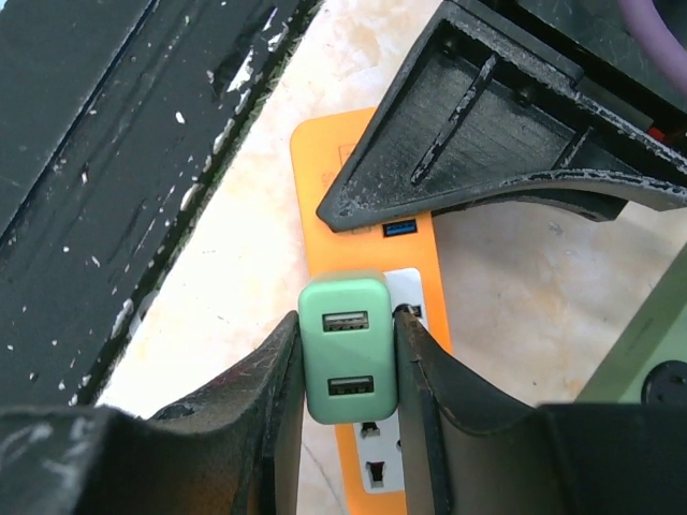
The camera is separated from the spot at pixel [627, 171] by 0.145 m.
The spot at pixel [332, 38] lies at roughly 0.243 m from the camera.
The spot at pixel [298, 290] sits 0.225 m from the camera.
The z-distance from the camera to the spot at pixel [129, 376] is 0.213 m.
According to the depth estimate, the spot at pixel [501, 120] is 0.152 m from the camera.
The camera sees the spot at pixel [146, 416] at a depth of 0.211 m.
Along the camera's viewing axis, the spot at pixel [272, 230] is 0.228 m out.
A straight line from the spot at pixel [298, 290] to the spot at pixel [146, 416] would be 0.088 m long.
